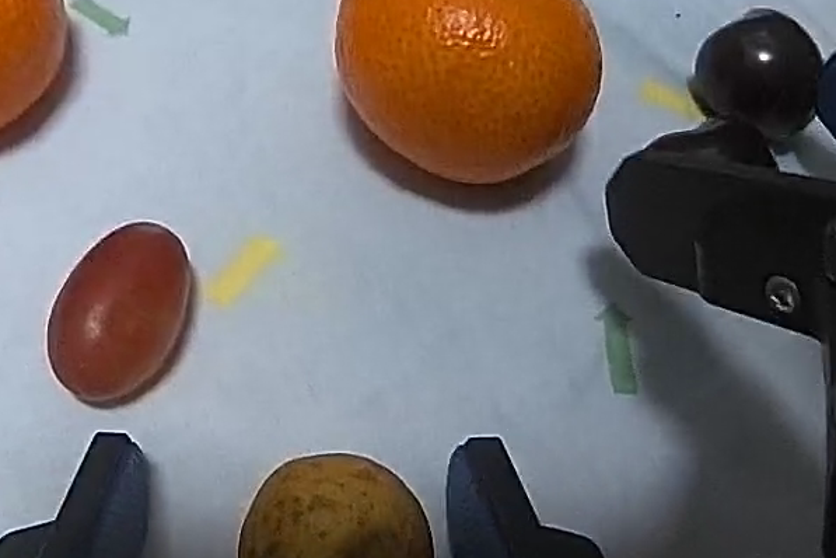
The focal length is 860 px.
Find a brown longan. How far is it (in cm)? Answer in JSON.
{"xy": [335, 553], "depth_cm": 10.0}
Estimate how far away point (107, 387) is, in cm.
12.4
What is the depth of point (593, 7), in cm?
17.5
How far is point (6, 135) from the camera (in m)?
0.157
